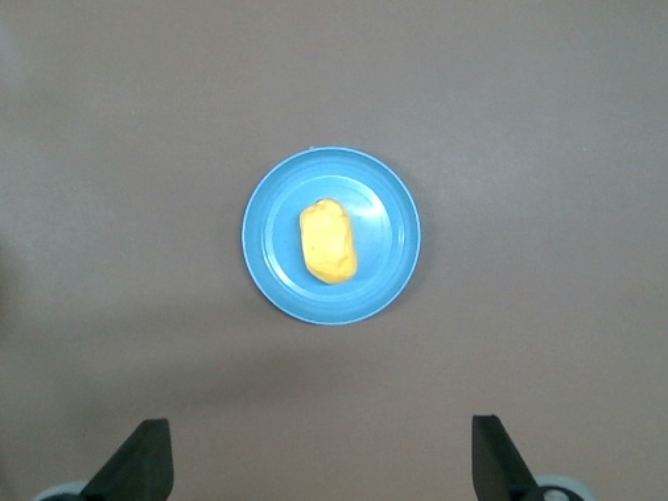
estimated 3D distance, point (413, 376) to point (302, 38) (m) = 0.41
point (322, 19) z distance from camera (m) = 0.57
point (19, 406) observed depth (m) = 0.61
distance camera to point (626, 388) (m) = 0.58
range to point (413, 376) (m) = 0.59
